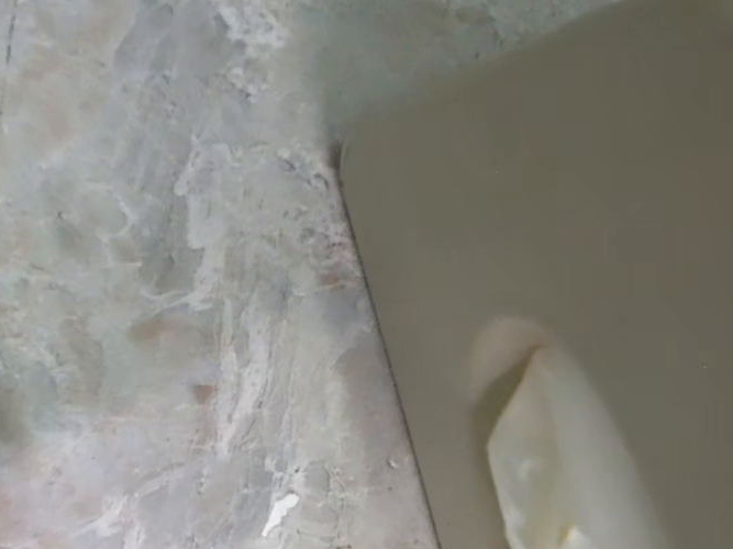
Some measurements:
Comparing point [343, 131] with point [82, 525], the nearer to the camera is point [82, 525].
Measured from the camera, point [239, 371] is 15.9cm away.
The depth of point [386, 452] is 17.9cm.
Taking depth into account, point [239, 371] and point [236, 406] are 0.7cm apart.
